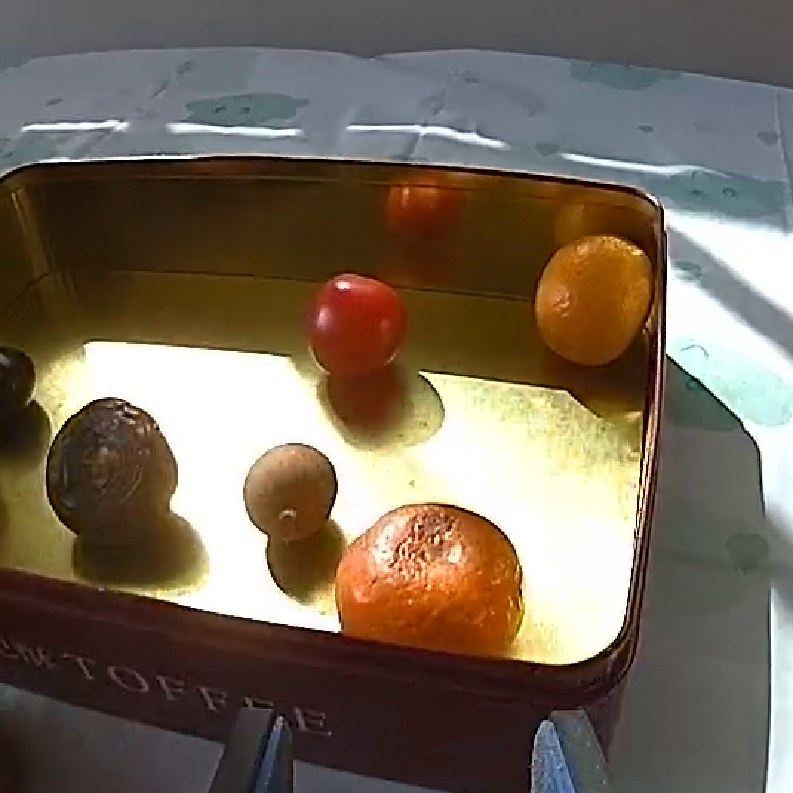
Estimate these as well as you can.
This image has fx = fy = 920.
- Keeping the red tomato at column 353, row 316 where it is, which way must the dark wrinkled fruit at column 114, row 464 be moved to reach it, right or left?
[A] left
[B] right
- [B] right
- With respect to the orange at column 592, row 297, is the red tomato at column 353, row 316 on the right or the left as seen in the photo?
[A] left
[B] right
- [A] left
- Based on the photo, is the red tomato at column 353, row 316 too wide to grip with fingers that open to 1 cm?
[A] No
[B] Yes
- [B] Yes
- If someone slid the dark wrinkled fruit at column 114, row 464 over to the orange at column 592, row 297, would it travel up or down in the frame?
[A] up
[B] down
- [A] up
- Image-space vertical direction needed to move the dark wrinkled fruit at column 114, row 464 onto the red tomato at column 353, row 316: up or down?
[A] up
[B] down
- [A] up
